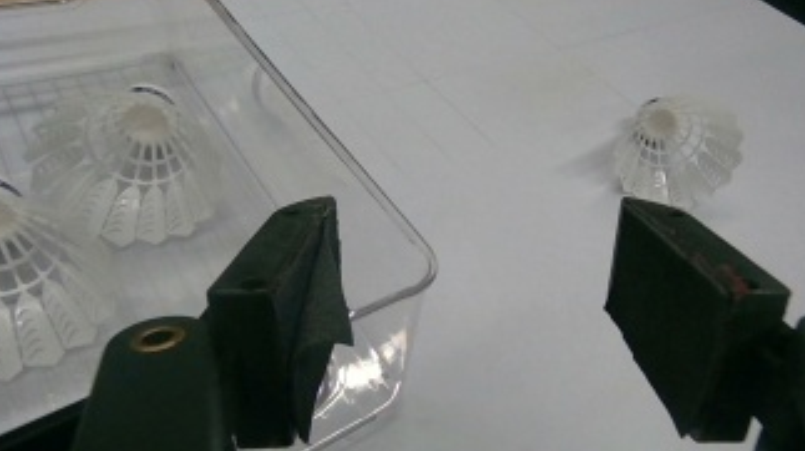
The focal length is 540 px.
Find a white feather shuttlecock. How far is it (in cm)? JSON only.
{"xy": [123, 155], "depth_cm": 22.9}
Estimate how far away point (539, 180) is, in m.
0.296
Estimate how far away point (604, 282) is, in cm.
25.6
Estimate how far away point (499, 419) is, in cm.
20.1
